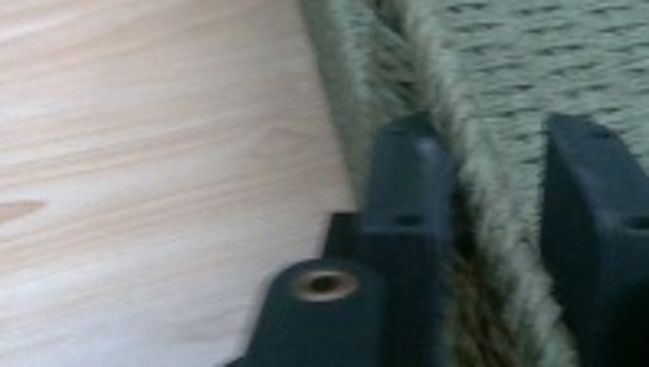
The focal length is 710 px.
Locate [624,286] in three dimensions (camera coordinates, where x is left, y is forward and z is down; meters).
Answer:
(-0.033, 0.074, 0.011)

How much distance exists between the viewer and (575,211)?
84 millimetres

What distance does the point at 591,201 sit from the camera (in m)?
0.080

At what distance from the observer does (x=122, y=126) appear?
0.241m

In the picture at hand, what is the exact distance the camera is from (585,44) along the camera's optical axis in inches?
9.80

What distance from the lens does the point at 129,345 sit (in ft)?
0.651

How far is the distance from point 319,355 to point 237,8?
22.4 cm

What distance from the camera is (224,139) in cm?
23.5

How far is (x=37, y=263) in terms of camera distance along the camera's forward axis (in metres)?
0.214

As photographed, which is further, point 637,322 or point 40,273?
point 40,273

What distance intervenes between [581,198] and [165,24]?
8.44 inches

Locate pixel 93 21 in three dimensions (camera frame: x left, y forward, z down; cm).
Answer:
(8.3, 27.1, -5.9)

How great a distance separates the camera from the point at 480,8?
10.33 inches

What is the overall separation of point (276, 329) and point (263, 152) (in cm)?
16.6

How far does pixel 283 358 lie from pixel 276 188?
0.160 meters

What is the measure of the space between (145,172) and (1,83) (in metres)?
0.066

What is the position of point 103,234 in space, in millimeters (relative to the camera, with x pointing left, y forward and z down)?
(63, 218, 14)

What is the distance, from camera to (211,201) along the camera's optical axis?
22.2 centimetres

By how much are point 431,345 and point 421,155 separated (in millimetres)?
25
